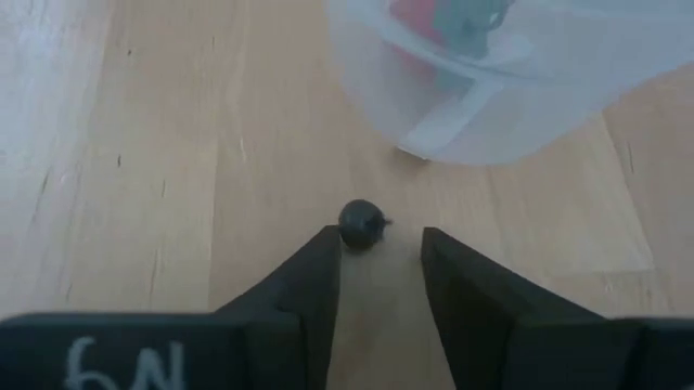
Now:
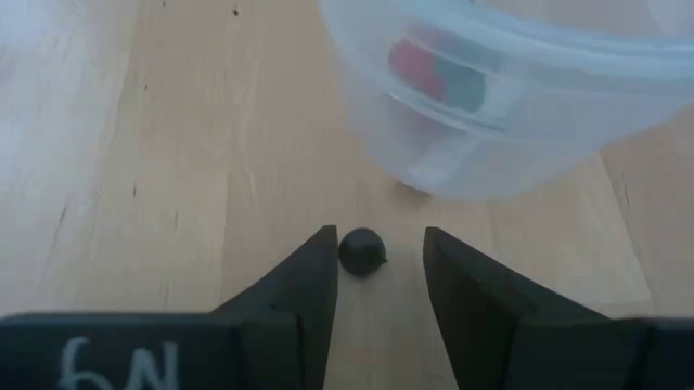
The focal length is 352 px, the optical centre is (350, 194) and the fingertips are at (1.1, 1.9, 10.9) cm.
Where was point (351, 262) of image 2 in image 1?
[349, 238]
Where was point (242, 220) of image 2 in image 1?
[233, 194]
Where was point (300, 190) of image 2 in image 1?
[294, 160]
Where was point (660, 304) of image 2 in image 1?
[663, 273]
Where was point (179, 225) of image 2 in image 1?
[167, 200]
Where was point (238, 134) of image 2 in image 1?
[227, 100]
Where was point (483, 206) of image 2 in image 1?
[484, 170]
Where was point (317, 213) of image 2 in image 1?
[311, 186]
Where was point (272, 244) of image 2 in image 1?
[265, 219]
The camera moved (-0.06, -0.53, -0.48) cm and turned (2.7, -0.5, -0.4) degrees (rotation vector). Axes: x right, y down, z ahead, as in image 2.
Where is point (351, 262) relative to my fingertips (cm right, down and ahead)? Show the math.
In image 1: (349, 238)
Lens distortion: small
Without the rotation = (349, 238) rotated by (-2.7, 0.5, 0.4) degrees = (352, 255)
Disparity in y = 255 - 262 = -7 px, too small to triangulate
Depth by eye ≈ 11.5 cm
Right of the camera = (x - centre x) · depth / focal length = (351 - 350) · 11.5 / 352 = 0.0 cm
Down from the camera = (y - centre y) · depth / focal length = (262 - 194) · 11.5 / 352 = 2.2 cm
From the fingertips = (right, down, depth) - fingertips = (0.0, 2.2, 11.5) - (1.1, 1.9, 10.9) = (-1.1, 0.3, 0.6) cm
Would closing now pinch that exact spot? yes
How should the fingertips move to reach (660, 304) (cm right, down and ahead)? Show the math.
In image 1: (663, 273)
Lens distortion: small
Without the rotation = (663, 273) rotated by (-2.7, 0.5, 0.4) degrees = (672, 294)
Disparity in x = 672 - 660 = 12 px
Pixels from centre = 672 - 350 = 322 px
Depth = (focal length · move right - pixels from centre · move ahead) / disparity = (352 · (-0.06) - 322 · (-0.48)) / 12 = (-21.12 - (-154.56)) / 12 = 133.44 / 12 = 11.1 cm
Right of the camera ≈ 10.0 cm
Down from the camera ≈ 3.6 cm
From the fingertips = (right, down, depth) - fingertips = (10.0, 3.6, 11.1) - (1.1, 1.9, 10.9) = (8.9, 1.7, 0.2) cm
Would closing now pinch that exact spot? no
